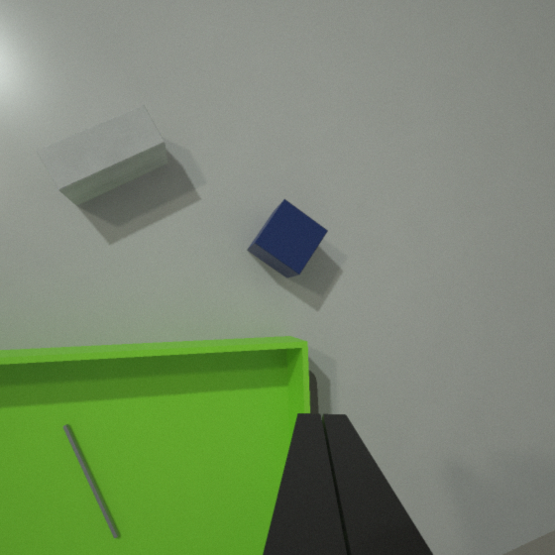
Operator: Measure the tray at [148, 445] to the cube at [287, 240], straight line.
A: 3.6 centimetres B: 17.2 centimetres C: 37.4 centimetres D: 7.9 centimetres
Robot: B: 17.2 centimetres
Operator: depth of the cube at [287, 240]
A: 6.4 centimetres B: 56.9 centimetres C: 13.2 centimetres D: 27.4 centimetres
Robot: D: 27.4 centimetres
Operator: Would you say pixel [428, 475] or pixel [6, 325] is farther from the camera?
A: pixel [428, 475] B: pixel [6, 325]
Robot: A: pixel [428, 475]
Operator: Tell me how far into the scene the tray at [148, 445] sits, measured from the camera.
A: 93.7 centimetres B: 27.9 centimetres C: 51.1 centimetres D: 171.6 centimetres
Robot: B: 27.9 centimetres
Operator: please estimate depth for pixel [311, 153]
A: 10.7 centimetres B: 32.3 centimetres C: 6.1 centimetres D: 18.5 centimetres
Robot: B: 32.3 centimetres
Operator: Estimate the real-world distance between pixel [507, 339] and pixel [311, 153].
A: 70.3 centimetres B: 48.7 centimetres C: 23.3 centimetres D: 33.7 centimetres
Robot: C: 23.3 centimetres
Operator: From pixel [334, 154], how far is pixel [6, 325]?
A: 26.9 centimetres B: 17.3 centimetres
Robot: A: 26.9 centimetres
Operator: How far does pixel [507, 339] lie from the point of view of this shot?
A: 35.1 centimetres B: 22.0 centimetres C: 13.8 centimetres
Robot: A: 35.1 centimetres
